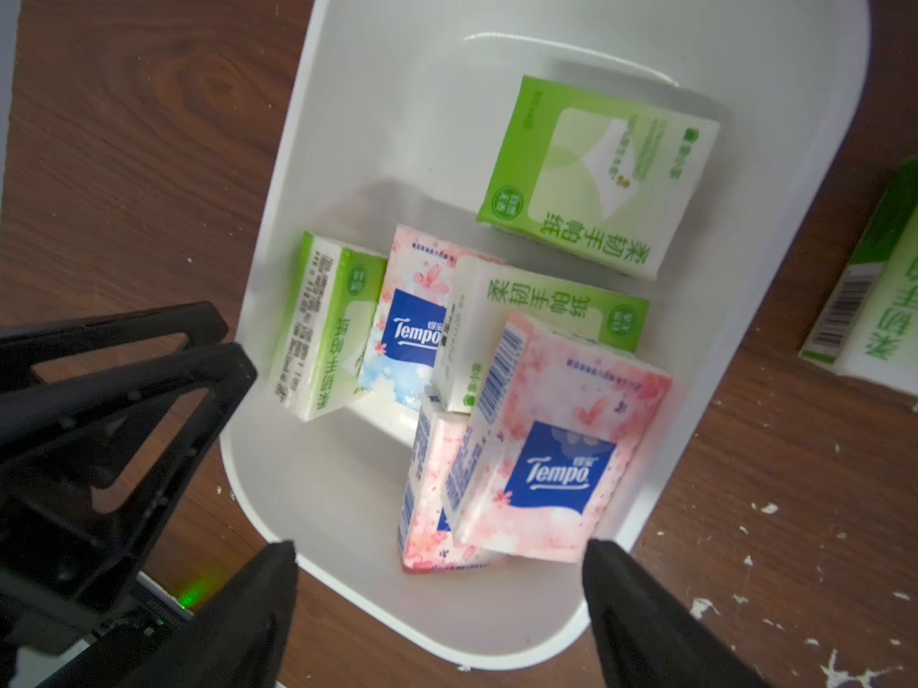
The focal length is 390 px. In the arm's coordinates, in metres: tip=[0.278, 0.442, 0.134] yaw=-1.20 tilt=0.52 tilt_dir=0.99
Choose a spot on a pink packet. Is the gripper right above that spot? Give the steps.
Pink packet: at (553, 453)
Spot straight below the gripper: (470, 500)
Gap right in the picture ≈ 0.027 m
Gap up in the picture ≈ 0.016 m
Picture right, in the arm's axes = (cos(yaw), sin(yaw)) = (cos(-1.20), sin(-1.20)) = (0.362, -0.932)
Picture up, in the arm's axes = (-sin(yaw), cos(yaw)) = (0.932, 0.362)
Move = gap right × picture right + gap up × picture up = 0.027 × (0.362, -0.932) + 0.016 × (0.932, 0.362) = (0.025, -0.019) m
New position = tip + move = (0.278, 0.442) + (0.025, -0.019) = (0.303, 0.423) m
Length of the move = √(0.025² + (-0.019)²) = 0.031 m
Lined up (within 0.02 m)? 0.031 ≥ 0.02, so no
